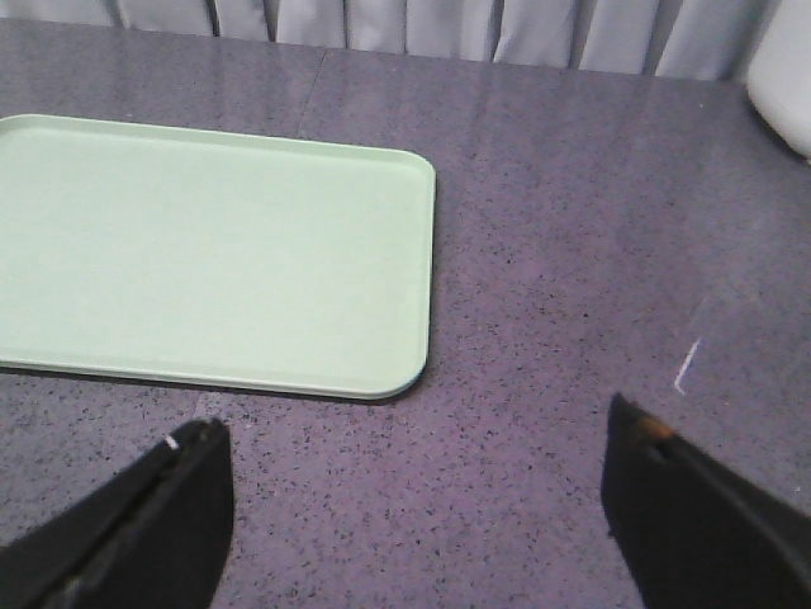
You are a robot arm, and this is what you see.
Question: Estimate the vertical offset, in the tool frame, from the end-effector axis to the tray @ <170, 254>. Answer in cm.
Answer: 5.8 cm down

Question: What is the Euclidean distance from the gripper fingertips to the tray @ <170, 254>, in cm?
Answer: about 36.0 cm

